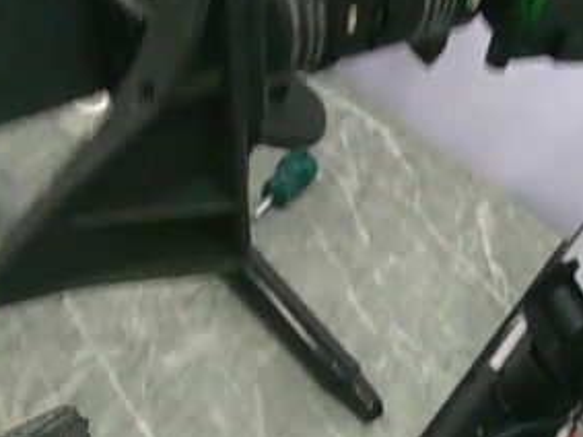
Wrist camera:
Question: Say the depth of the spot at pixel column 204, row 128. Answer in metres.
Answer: Roughly 0.265 metres

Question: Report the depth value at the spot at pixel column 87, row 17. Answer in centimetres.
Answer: Roughly 34.2 centimetres

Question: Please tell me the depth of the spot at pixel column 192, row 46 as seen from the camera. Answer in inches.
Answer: Roughly 9.4 inches

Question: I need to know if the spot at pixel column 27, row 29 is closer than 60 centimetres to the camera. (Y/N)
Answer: Y

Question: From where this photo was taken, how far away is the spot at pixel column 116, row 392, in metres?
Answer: Roughly 0.611 metres

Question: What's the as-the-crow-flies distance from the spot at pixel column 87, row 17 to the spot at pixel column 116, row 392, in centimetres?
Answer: Roughly 33.3 centimetres

